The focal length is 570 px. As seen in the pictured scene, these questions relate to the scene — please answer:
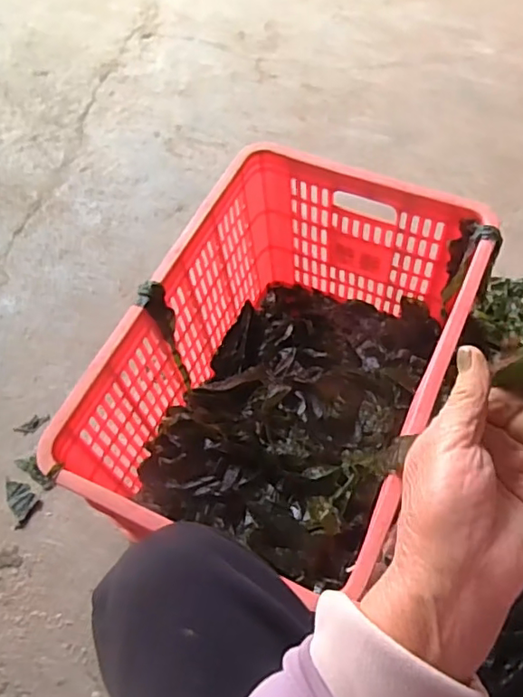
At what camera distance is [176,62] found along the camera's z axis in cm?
136.0

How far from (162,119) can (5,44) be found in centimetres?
54.2

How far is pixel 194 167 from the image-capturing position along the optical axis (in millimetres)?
1176

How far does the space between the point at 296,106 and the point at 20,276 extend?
0.680 m

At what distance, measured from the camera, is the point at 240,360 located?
2.952ft

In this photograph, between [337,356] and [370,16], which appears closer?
[337,356]

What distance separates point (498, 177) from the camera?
1.084 m

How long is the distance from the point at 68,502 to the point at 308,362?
403 millimetres

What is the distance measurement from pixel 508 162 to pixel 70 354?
2.908ft

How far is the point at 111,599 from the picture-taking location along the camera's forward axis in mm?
441

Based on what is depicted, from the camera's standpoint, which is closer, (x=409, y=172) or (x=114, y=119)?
(x=409, y=172)

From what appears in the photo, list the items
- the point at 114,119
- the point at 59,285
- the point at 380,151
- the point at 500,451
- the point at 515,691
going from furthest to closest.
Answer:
the point at 114,119 > the point at 380,151 > the point at 59,285 > the point at 515,691 > the point at 500,451

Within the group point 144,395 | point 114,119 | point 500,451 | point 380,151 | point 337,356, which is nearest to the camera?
point 500,451

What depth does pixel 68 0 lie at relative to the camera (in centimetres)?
153.0

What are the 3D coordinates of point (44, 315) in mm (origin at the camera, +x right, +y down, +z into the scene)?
(-382, -56, 1020)

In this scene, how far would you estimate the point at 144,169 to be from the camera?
1.186m

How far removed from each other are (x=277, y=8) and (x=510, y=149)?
72.7cm

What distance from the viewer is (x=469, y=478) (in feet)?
0.805

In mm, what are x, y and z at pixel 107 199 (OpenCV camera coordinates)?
(-306, -295, 1156)

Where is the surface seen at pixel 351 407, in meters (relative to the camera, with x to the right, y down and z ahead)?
(0.122, 0.080, 0.759)

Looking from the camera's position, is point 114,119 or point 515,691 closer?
point 515,691

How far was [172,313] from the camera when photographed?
2.368 ft

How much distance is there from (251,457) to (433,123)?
0.838 m
